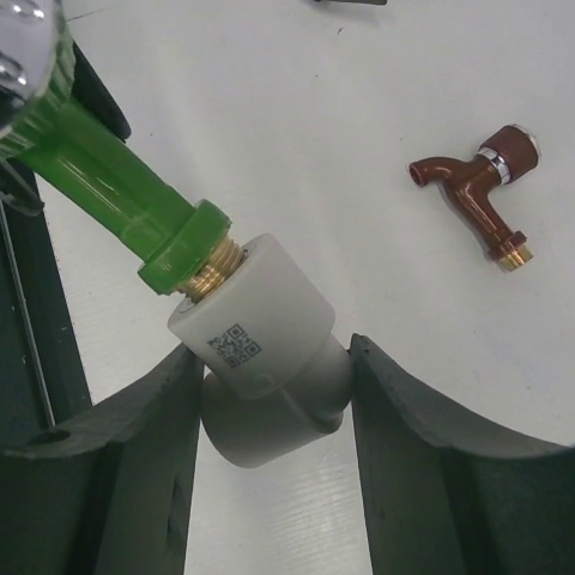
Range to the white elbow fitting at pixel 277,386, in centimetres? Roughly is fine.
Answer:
About 12cm from the camera.
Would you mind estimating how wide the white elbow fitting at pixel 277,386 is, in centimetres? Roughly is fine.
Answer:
I'd say 3cm.
